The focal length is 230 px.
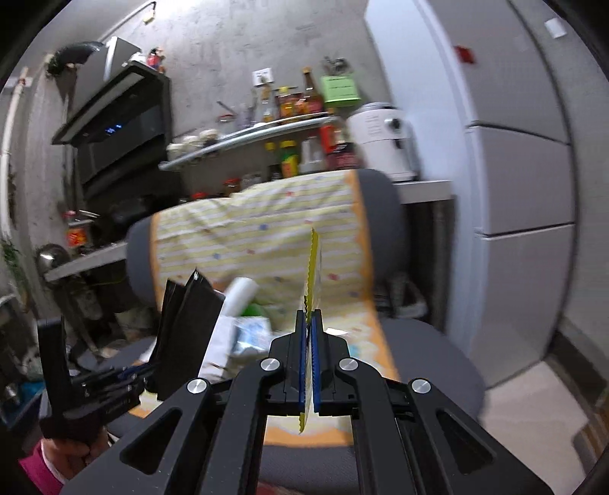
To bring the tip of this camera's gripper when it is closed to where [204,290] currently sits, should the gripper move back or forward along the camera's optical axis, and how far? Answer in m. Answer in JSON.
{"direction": "forward", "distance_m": 0.153}

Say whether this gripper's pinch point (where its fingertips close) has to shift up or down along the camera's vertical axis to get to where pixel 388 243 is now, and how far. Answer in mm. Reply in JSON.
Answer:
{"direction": "up", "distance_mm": 73}

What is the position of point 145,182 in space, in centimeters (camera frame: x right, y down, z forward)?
(-86.0, -41.1, 98.4)

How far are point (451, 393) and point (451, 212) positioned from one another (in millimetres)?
517

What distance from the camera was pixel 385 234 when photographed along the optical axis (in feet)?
1.66

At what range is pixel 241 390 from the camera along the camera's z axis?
0.213 feet

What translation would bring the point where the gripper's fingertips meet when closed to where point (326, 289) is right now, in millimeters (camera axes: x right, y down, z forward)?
(44, 32, 404)

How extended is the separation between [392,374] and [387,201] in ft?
1.21

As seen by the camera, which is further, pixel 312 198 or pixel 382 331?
pixel 312 198

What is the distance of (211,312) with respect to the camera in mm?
289

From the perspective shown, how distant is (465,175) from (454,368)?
460 millimetres

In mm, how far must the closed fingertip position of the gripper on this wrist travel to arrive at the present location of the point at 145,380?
199

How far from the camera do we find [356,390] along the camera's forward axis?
6.8 cm

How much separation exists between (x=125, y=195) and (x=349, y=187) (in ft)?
4.16

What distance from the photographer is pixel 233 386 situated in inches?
2.63

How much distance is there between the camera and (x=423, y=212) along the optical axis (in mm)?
682

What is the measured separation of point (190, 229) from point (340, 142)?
52.8 centimetres

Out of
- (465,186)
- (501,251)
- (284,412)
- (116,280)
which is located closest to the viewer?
(284,412)

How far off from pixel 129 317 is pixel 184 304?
1.19 metres

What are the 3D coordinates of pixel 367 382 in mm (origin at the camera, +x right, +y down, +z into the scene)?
(20, 41, 69)

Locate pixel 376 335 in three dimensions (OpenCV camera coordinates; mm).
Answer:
(145, 158, 458)

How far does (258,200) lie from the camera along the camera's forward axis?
0.53 m

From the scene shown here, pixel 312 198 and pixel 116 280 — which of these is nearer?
pixel 312 198

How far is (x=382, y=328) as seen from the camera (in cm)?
47.5

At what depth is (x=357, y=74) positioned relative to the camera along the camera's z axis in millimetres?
797

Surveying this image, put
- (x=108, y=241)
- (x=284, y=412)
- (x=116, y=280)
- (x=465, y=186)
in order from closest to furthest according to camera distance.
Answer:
(x=284, y=412), (x=465, y=186), (x=108, y=241), (x=116, y=280)

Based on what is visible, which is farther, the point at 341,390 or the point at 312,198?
the point at 312,198
